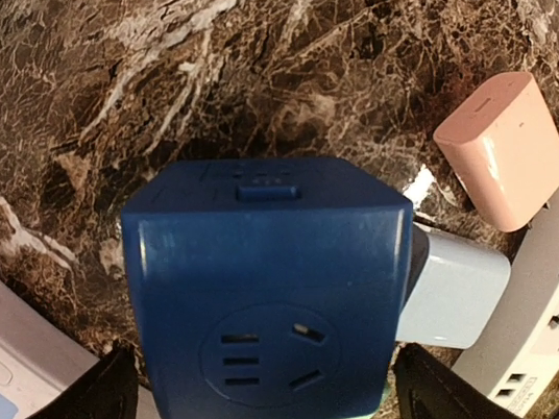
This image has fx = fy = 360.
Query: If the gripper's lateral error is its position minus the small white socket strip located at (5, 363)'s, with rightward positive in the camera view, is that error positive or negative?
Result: Positive.
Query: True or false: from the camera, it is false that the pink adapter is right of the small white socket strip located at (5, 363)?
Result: False.
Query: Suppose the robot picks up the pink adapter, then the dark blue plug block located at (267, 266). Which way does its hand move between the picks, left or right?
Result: Left.
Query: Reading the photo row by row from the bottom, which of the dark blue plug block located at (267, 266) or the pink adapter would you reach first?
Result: The dark blue plug block.
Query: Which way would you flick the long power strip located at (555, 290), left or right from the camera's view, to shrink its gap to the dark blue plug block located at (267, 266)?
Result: Left.
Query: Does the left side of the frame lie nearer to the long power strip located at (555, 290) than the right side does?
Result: No.
